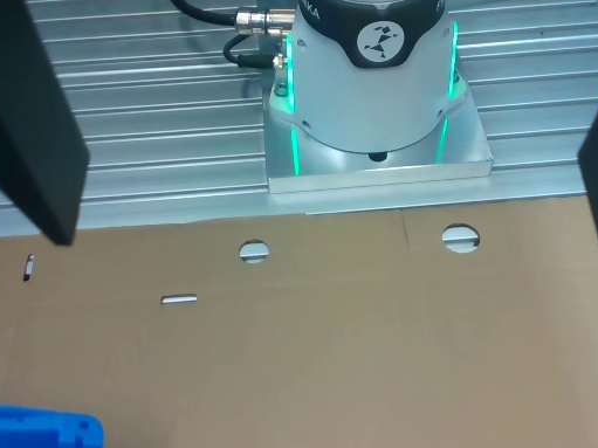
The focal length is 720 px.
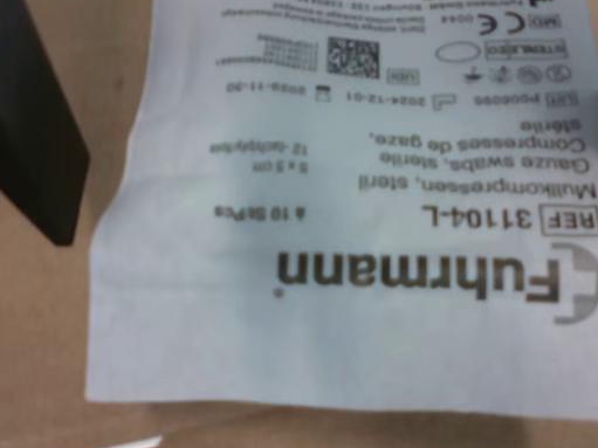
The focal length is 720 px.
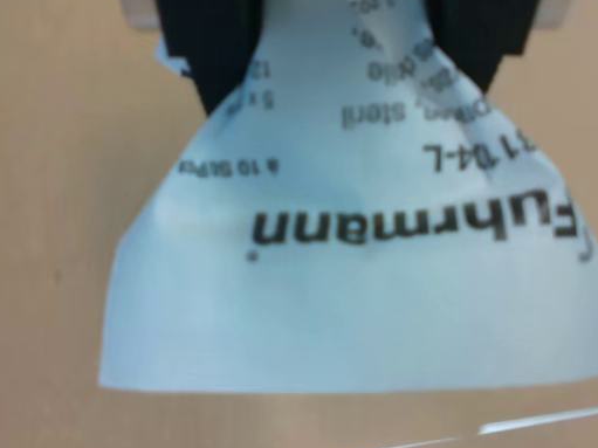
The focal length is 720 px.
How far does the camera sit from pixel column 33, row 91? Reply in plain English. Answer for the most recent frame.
About 25 cm from the camera.
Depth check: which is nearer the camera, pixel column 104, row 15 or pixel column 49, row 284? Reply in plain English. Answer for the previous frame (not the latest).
Pixel column 49, row 284, it seems.
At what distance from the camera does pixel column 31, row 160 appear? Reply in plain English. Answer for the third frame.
I'd estimate 24 cm.
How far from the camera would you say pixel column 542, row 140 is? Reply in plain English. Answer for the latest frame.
That's 26 cm.
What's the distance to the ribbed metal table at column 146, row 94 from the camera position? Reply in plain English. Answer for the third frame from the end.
Roughly 73 cm.
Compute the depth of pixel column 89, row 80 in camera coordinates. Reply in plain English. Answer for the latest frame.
About 26 cm.
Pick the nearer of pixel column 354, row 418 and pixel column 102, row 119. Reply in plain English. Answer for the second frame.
Pixel column 354, row 418.
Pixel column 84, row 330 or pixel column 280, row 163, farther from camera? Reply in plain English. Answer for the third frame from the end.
I think pixel column 280, row 163.
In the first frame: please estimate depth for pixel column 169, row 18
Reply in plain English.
Estimated at 82 cm.
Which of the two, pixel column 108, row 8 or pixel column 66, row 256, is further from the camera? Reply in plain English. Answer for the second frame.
Farther: pixel column 108, row 8
